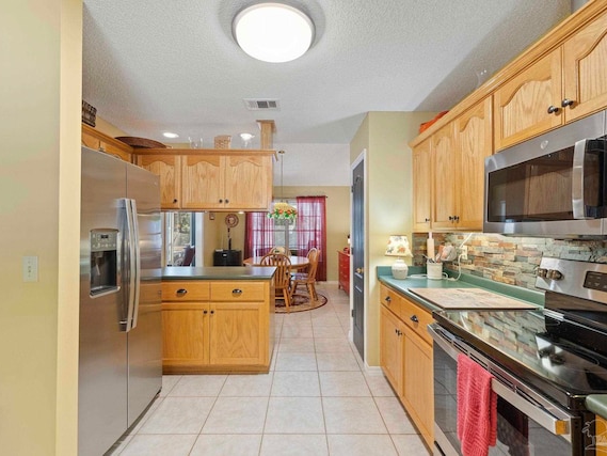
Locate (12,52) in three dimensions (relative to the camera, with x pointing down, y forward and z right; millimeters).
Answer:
(-805, 1359, -1341)

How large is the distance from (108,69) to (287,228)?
5564 mm

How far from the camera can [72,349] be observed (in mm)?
1430

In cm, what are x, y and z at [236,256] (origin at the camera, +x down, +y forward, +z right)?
(68, 699, -158)

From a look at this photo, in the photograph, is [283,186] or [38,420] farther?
[283,186]

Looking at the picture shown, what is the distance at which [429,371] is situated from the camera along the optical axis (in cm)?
168

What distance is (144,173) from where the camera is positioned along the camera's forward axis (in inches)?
83.8

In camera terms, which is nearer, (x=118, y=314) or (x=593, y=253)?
(x=593, y=253)

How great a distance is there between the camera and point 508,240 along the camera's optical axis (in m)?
1.94

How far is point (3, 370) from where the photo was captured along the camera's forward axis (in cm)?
136

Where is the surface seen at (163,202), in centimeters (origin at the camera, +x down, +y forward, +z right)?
(-26, 306, -144)

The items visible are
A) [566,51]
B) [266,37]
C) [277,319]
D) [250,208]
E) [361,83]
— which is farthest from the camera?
[277,319]

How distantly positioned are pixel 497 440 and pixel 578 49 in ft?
4.89

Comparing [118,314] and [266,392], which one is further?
[266,392]

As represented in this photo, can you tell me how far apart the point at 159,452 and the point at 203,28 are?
2432mm

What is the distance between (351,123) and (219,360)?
102 inches

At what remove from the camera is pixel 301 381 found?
2580mm

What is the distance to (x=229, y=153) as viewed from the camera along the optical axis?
10.0ft

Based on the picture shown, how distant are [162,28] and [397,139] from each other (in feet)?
6.54

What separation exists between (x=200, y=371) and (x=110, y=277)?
1409 mm

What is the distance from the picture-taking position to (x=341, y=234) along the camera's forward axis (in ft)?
24.5

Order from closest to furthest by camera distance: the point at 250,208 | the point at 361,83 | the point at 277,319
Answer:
the point at 361,83, the point at 250,208, the point at 277,319

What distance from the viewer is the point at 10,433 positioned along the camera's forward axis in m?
1.36
